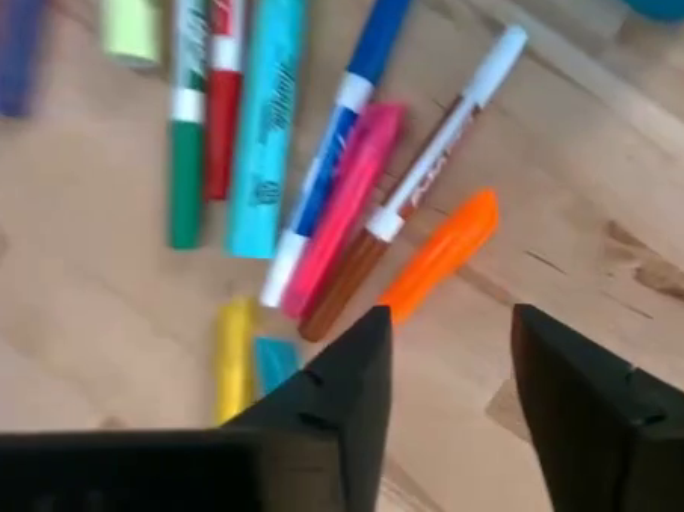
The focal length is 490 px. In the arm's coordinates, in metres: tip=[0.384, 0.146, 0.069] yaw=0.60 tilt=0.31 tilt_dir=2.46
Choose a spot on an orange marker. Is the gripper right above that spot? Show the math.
Orange marker: pixel (441, 256)
Where the gripper would land: (451, 279)
Error right in the image ≈ -0.003 m
Error up in the image ≈ 0.009 m
Image right, in the arm's axes = (cos(yaw), sin(yaw)) = (cos(0.60), sin(0.60)) = (0.825, 0.565)
Image up, in the arm's axes = (-sin(yaw), cos(yaw)) = (-0.565, 0.825)
Move = error right · image right + error up · image up = -0.003 · (0.825, 0.565) + 0.009 · (-0.565, 0.825) = (-0.008, 0.006) m
New position = tip + move = (0.384, 0.146) + (-0.008, 0.006) = (0.376, 0.152) m
Length of the move = √((-0.008)² + 0.006²) = 0.010 m
Lined up (within 0.02 m)? 0.010 < 0.02, so yes
